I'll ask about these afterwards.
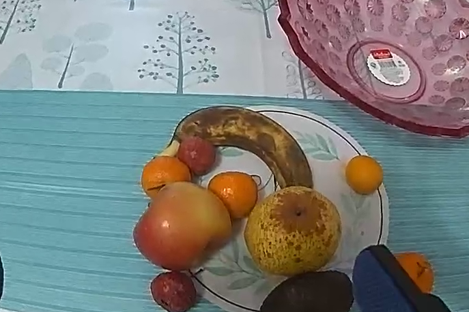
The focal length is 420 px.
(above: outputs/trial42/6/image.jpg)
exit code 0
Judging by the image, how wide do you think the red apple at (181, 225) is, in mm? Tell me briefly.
A gripper closing on the red apple at (181, 225) needs an opening of about 65 mm.
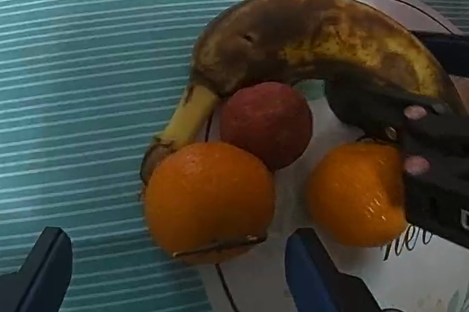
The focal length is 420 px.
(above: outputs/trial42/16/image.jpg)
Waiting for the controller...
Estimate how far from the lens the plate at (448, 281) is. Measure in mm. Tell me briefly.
The plate at (448, 281) sits 154 mm from the camera.
